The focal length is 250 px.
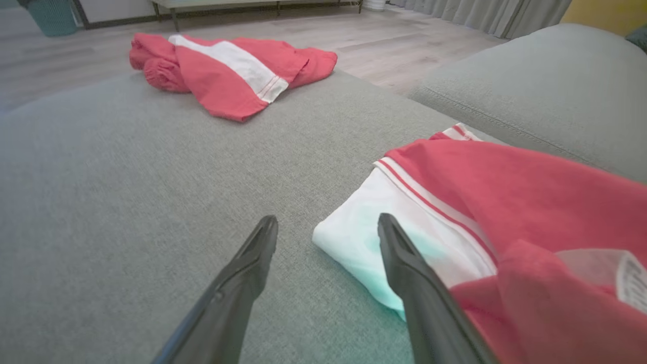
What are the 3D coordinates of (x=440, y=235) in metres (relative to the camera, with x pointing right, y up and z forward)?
(0.070, -0.020, 0.150)

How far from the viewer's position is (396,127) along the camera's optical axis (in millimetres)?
265

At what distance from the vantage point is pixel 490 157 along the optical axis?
0.155m

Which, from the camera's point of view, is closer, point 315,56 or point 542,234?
point 542,234

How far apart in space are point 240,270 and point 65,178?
21.3cm

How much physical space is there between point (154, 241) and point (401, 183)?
171 millimetres

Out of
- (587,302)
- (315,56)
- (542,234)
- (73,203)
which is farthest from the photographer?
(315,56)

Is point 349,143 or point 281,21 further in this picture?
point 281,21

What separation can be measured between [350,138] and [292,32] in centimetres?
201.6

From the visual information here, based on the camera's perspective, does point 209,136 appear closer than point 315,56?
Yes

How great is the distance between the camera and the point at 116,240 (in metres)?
0.153

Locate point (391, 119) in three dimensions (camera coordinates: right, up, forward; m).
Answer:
(0.076, 0.094, 0.280)

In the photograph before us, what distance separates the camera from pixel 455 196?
0.160m

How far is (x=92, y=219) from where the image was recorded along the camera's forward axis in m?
0.164

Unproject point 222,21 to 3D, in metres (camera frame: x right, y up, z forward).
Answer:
(-0.781, 1.392, 1.877)

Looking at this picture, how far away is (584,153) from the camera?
1.195 feet

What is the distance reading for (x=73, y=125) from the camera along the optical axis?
23.6 centimetres

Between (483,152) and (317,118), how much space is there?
15.7cm

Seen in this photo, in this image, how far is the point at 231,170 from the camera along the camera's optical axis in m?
0.195

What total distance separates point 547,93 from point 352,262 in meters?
0.556

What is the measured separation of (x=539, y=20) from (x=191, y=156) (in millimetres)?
3689

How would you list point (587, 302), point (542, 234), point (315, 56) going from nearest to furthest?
point (587, 302) < point (542, 234) < point (315, 56)

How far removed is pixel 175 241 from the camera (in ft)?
0.502
